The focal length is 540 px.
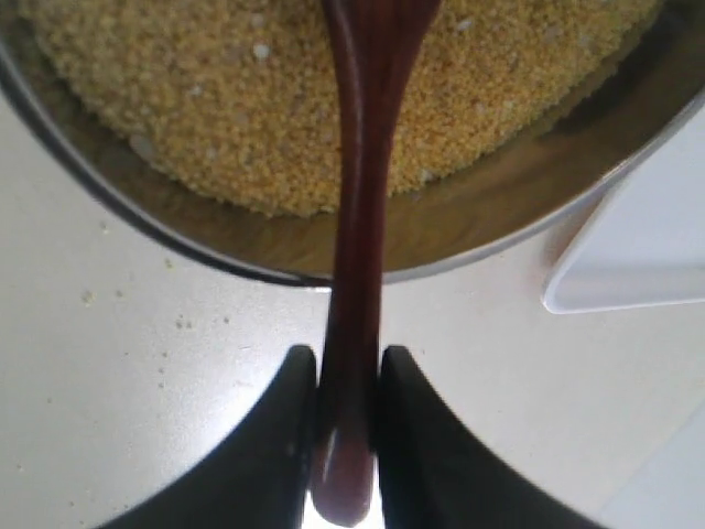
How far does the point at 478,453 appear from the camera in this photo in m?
0.08

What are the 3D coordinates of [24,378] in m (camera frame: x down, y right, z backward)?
(0.048, -0.113, -0.191)

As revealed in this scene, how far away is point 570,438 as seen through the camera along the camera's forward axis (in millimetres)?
501

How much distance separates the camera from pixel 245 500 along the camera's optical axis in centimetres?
6.4

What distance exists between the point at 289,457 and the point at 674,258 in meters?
0.32

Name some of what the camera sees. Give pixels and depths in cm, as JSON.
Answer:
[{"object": "millet", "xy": [219, 99], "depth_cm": 9.3}, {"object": "wooden spoon", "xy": [358, 219], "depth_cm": 9.9}, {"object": "white tray", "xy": [646, 241], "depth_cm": 29.3}]

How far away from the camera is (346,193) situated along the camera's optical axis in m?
0.10

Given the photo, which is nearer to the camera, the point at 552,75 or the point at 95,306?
the point at 552,75

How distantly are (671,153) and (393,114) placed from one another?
0.20 metres

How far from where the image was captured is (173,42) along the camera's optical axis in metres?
0.08

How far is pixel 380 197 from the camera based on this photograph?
0.10 m

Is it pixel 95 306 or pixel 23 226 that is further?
pixel 95 306

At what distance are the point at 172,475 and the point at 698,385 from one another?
0.51m

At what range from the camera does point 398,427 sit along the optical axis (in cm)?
8.7

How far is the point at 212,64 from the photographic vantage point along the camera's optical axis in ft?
0.29

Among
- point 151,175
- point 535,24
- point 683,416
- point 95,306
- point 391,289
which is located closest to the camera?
point 151,175

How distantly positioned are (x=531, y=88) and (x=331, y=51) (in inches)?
1.99

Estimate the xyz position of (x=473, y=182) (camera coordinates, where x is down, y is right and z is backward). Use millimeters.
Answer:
(-15, 31, -136)
